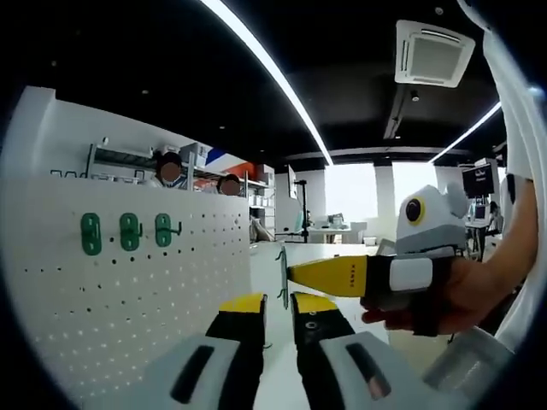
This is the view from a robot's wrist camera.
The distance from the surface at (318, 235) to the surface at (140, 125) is 408.0 centimeters.
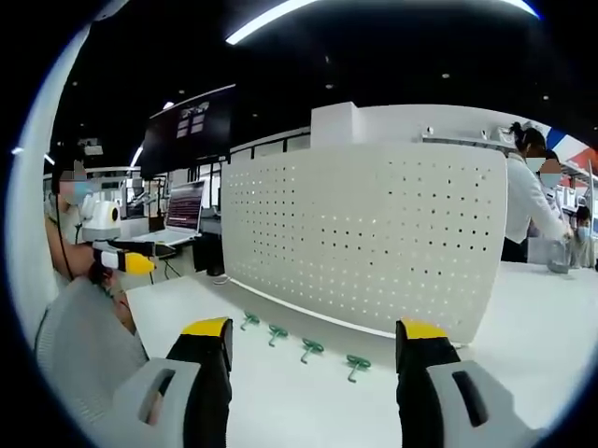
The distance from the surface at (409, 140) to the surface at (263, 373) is 294.3 centimeters.
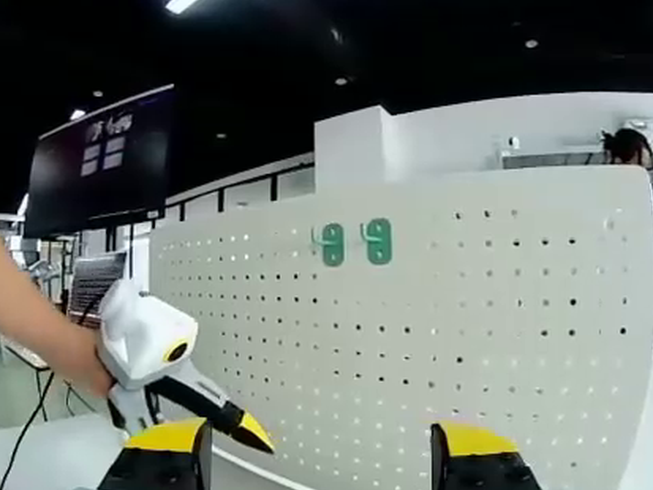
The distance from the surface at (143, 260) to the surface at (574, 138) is 614.4 centimeters.
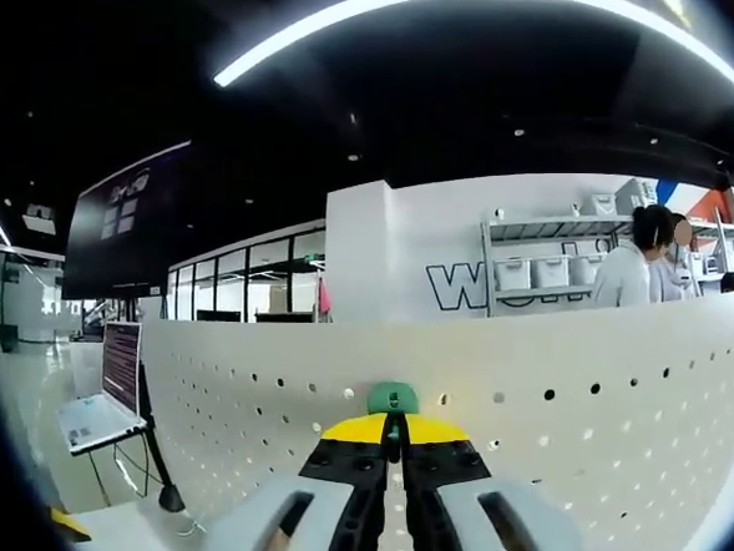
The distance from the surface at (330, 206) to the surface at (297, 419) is 301.9 centimeters.
